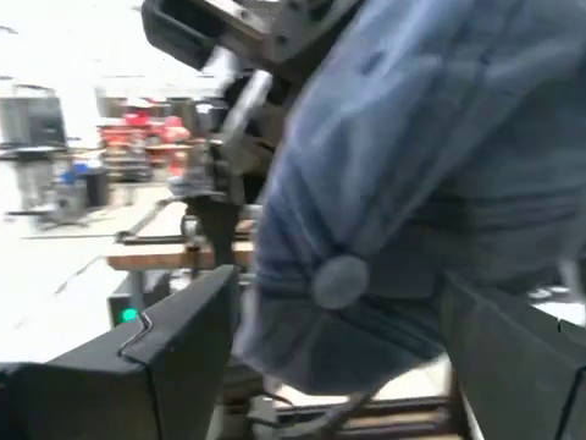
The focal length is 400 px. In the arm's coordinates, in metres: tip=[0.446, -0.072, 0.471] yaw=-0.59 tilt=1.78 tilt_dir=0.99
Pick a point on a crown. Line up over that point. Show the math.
Crown: pixel (436, 159)
Where the gripper would land: (340, 292)
Offset right in the picture ≈ 0.026 m
Offset up in the picture ≈ 0.001 m
Picture right, in the arm's axes = (cos(yaw), sin(yaw)) = (cos(-0.59), sin(-0.59)) = (0.831, -0.556)
Picture up, in the arm's axes = (-sin(yaw), cos(yaw)) = (0.556, 0.831)
Move = offset right × picture right + offset up × picture up = 0.026 × (0.831, -0.556) + 0.001 × (0.556, 0.831) = (0.022, -0.014) m
Target = tip + move = (0.446, -0.072) + (0.022, -0.014) = (0.468, -0.086) m
Distance to move = √(0.022² + (-0.014)²) = 0.026 m
Lined up already (within 0.02 m)? 0.026 ≥ 0.02, so no
